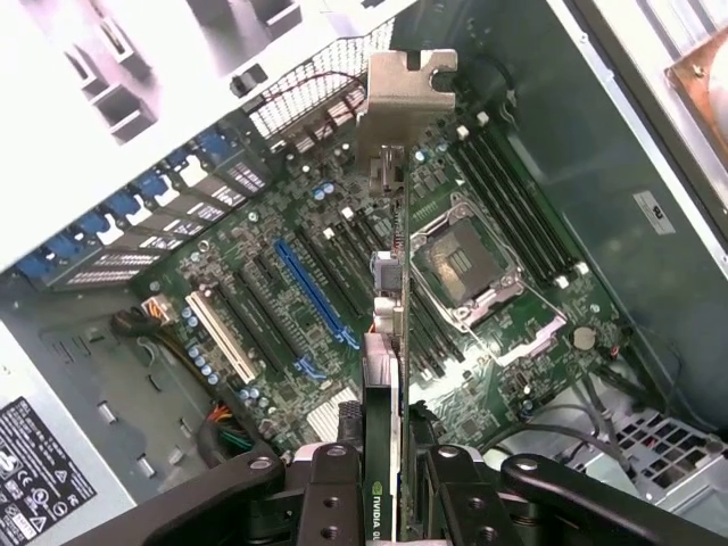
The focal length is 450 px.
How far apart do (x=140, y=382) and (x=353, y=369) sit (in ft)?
0.528

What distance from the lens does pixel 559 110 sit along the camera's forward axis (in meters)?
0.287

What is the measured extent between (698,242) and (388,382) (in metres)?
0.204

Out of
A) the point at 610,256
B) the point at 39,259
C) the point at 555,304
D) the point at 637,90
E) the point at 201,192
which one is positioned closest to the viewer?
the point at 637,90

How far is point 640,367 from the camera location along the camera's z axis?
15.69 inches

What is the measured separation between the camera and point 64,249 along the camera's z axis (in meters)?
0.251

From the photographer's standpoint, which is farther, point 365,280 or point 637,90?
point 365,280

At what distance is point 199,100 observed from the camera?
0.221m

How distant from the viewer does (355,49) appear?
11.17 inches

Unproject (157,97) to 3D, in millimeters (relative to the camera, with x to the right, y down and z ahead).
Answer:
(-176, -155, 381)

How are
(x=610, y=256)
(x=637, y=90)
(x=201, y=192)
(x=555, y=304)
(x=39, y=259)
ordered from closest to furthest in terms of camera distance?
(x=637, y=90), (x=39, y=259), (x=201, y=192), (x=610, y=256), (x=555, y=304)

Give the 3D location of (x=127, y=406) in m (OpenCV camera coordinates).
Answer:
(-0.146, 0.080, 0.276)

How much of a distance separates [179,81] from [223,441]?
0.300 meters

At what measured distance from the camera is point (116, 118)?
355 millimetres

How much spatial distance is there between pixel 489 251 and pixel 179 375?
0.272 metres

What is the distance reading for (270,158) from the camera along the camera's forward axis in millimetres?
345

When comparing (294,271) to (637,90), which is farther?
(294,271)

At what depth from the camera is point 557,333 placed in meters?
0.380

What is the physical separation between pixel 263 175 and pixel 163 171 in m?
0.089

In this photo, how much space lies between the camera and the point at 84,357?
0.267 meters

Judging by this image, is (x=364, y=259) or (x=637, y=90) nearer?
(x=637, y=90)

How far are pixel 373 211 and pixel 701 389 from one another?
0.292 metres

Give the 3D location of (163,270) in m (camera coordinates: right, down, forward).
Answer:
(-0.166, -0.007, 0.371)
